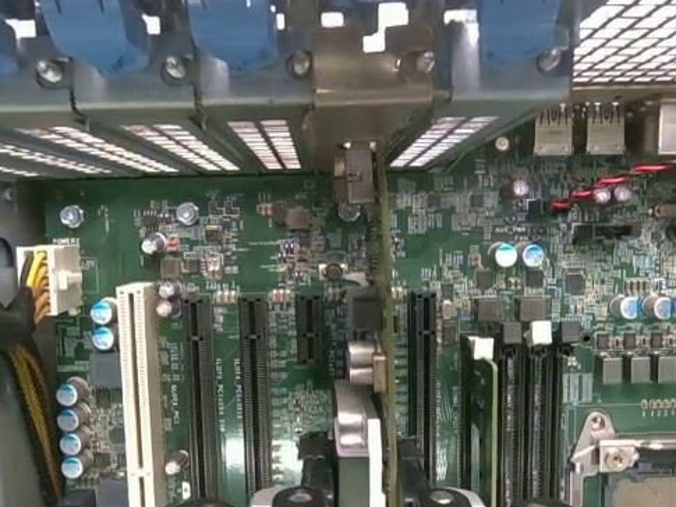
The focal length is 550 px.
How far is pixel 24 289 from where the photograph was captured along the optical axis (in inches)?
6.29

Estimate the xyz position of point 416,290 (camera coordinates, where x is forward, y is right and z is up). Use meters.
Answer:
(0.199, 0.028, -0.014)

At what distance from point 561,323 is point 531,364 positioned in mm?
22

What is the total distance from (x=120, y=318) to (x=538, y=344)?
144mm

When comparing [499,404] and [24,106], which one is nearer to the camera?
[24,106]

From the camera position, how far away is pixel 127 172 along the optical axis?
180 mm

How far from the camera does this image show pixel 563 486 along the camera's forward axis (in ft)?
0.674

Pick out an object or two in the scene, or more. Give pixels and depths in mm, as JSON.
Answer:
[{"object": "gpu", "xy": [361, 447], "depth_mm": 131}, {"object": "blue latches", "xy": [225, 6], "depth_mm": 76}, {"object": "CPU socket", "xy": [669, 495], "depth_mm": 205}]

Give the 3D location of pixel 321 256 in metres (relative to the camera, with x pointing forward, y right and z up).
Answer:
(0.201, -0.006, -0.001)

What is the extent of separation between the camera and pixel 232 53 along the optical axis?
8.2 centimetres

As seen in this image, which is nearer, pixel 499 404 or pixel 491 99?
pixel 491 99

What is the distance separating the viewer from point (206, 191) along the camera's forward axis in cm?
19.9

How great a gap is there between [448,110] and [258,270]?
0.382ft

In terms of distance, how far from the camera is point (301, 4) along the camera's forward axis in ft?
0.291

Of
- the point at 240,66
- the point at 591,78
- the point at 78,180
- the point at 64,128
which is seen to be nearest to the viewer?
the point at 240,66

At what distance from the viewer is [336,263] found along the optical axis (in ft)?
0.658

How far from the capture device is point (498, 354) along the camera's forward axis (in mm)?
193

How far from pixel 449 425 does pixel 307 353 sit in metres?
0.061
